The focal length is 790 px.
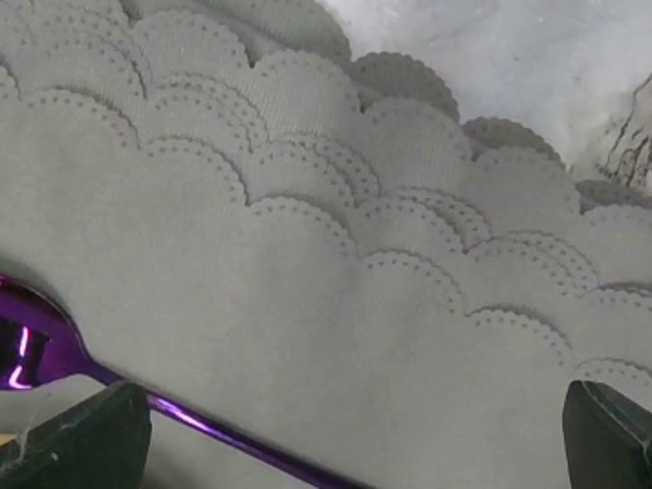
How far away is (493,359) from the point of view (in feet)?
0.795

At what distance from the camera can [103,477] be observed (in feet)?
0.413

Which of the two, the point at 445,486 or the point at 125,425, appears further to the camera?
the point at 445,486

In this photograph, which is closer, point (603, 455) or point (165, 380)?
point (603, 455)

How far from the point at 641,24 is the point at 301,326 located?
0.447 feet

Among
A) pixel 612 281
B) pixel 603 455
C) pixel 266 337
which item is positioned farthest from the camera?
pixel 266 337

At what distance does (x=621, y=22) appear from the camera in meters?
0.229

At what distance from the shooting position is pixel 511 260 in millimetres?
234

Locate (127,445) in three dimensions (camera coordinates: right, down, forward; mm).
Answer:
(-34, 35, 137)

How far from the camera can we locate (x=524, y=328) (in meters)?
0.238

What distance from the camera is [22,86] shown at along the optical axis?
0.243 metres

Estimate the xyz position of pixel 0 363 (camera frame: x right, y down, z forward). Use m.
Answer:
(-0.096, 0.036, 0.242)

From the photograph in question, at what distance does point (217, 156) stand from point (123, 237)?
40 mm

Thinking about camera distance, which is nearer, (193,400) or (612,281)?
(612,281)

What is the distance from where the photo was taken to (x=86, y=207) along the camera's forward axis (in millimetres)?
251

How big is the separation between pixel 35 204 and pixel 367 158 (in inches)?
4.05

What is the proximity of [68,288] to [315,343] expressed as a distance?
80 mm

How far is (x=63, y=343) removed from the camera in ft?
0.826

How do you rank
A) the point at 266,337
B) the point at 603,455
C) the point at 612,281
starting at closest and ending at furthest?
the point at 603,455
the point at 612,281
the point at 266,337

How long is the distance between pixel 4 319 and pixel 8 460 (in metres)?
0.148

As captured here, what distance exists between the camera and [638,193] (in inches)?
9.31

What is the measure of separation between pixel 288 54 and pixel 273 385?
102 mm

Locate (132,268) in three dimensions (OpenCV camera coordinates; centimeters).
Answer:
(-5.9, 0.8, 25.3)
